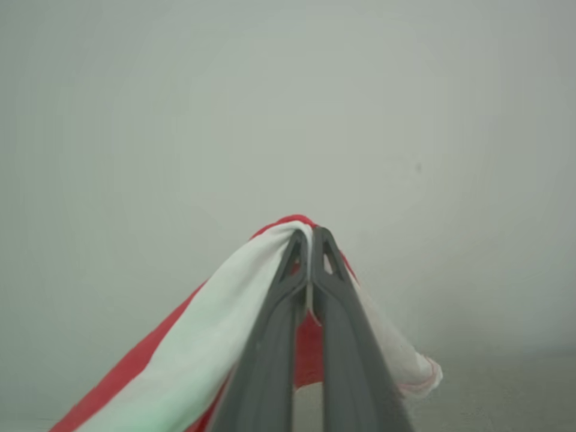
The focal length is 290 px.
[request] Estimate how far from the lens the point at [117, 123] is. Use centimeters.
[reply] I'd say 47.0 cm.
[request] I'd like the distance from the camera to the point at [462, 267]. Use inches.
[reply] Roughly 18.2 in from the viewpoint.
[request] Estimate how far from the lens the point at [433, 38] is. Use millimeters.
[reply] It's 398 mm away.
